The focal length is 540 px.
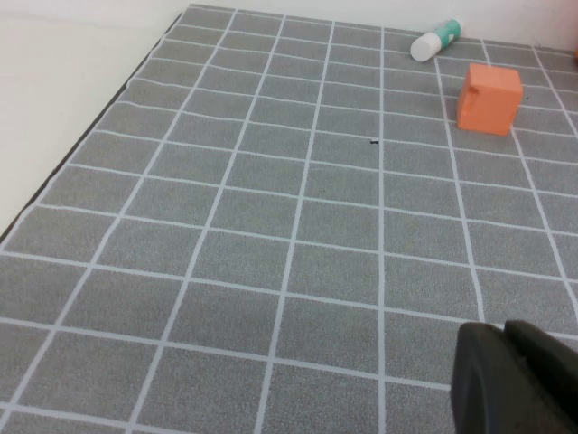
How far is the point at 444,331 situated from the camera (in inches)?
12.59

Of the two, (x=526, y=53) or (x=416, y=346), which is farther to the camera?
(x=526, y=53)

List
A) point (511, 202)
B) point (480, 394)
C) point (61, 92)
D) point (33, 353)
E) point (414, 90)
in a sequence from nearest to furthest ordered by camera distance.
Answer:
point (480, 394), point (33, 353), point (511, 202), point (61, 92), point (414, 90)

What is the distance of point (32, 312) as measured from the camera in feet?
1.000

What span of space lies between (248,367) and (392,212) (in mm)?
173

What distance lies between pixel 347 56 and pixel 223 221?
0.325 metres

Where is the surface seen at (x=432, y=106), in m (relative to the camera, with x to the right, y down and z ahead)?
(0.145, -0.117, 0.542)

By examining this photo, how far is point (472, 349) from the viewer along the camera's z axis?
0.101 meters

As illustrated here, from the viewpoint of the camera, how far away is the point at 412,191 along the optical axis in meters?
0.427

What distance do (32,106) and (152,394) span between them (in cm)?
32.7

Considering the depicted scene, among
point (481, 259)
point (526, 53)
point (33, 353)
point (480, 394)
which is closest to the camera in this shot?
point (480, 394)

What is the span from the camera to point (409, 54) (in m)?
0.639

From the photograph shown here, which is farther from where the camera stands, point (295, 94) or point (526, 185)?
point (295, 94)

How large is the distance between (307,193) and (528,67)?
1.256 feet

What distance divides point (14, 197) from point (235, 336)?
0.200m

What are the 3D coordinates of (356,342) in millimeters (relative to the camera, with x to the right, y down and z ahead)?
(40, 66, 308)

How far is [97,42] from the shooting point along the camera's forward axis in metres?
0.603

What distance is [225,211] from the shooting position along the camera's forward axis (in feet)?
1.271

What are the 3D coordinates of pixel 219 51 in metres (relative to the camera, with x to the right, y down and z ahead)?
(-0.073, -0.189, 0.598)

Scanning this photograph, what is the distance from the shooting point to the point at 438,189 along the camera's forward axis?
0.432m

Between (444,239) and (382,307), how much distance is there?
0.285 feet

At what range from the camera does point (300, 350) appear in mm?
300

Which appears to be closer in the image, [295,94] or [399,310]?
[399,310]
